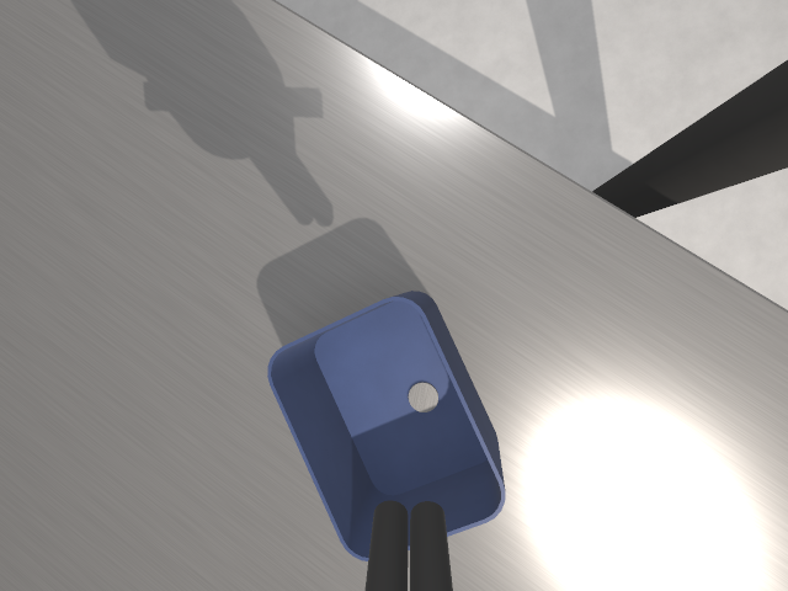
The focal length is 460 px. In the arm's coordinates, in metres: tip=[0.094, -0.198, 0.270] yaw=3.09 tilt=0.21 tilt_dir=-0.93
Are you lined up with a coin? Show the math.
Coin: at (422, 397)
Going straight down, the gripper lands at: (443, 385)
Gap right in the picture ≈ -0.015 m
Gap up in the picture ≈ -0.009 m
Picture right, in the arm's axes = (cos(yaw), sin(yaw)) = (cos(3.09), sin(3.09)) = (-0.999, 0.052)
Picture up, in the arm's axes = (-sin(yaw), cos(yaw)) = (-0.052, -0.999)
Move = gap right × picture right + gap up × picture up = -0.015 × (-0.999, 0.052) + (-0.009) × (-0.052, -0.999) = (0.015, 0.008) m
Goal = tip + move = (0.094, -0.198) + (0.015, 0.008) = (0.109, -0.190) m
Length of the move = √(0.015² + 0.008²) = 0.017 m
Lined up (within 0.02 m)? 0.017 < 0.02, so yes
